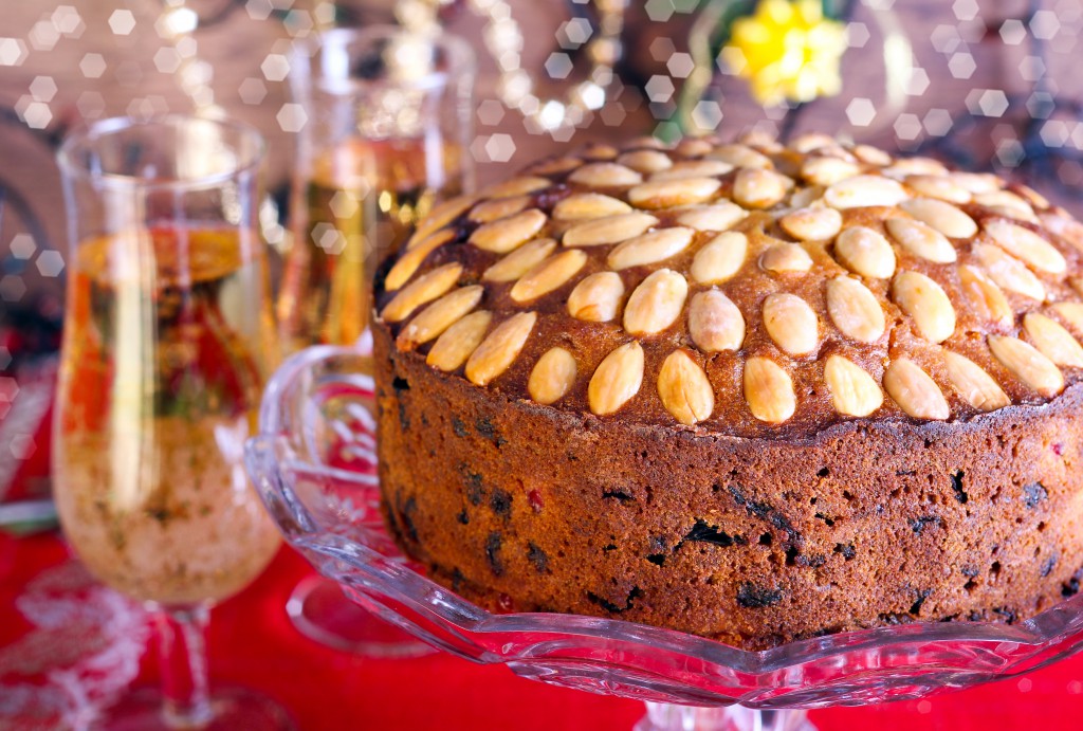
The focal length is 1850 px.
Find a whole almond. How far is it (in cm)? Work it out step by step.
Location: (609, 230)
Endpoints: (562, 239), (658, 220)
Span in pixels = sqrt((658 - 562)^2 + (239 - 220)^2) = 98 px
Real span: about 2.3 cm
Depth = focal length * real span / span in pixels = 1850 * 2.3 / 98 = 43.4 cm
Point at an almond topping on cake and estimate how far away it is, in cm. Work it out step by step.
Location: (685, 389)
Endpoints: (671, 353), (698, 421)
Span in pixels = sqrt((698 - 671)^2 + (421 - 353)^2) = 73 px
Real span: about 1.6 cm
Depth = focal length * real span / span in pixels = 1850 * 1.6 / 73 = 40.5 cm
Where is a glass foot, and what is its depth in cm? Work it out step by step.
Location: (347, 623)
Endpoints: (290, 597), (426, 654)
Span in pixels = sqrt((426 - 290)^2 + (654 - 597)^2) = 147 px
Real span: about 4.8 cm
Depth = focal length * real span / span in pixels = 1850 * 4.8 / 147 = 60.4 cm
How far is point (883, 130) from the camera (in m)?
0.784
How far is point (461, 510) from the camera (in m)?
0.440
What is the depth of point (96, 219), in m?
0.520
